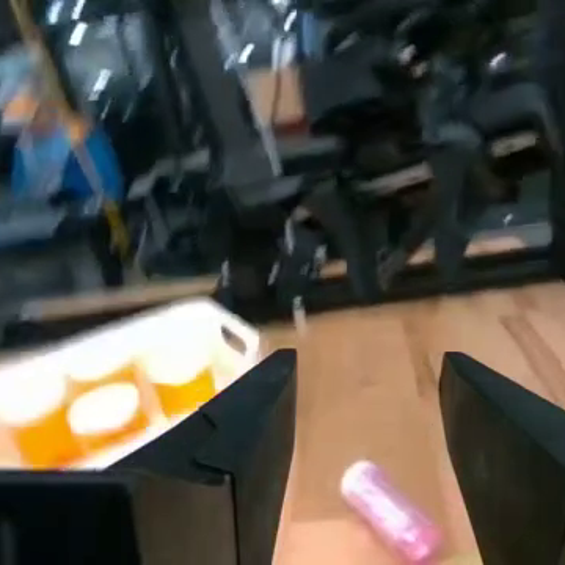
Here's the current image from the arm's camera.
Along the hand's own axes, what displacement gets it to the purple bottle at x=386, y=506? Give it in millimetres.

right 23 mm, then down 156 mm, then forward 129 mm

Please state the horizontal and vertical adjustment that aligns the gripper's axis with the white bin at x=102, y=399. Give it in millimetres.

left 161 mm, then down 131 mm

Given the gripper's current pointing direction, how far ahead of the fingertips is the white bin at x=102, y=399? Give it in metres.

0.20 m

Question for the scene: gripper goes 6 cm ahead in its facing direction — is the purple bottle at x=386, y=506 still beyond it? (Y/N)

Y

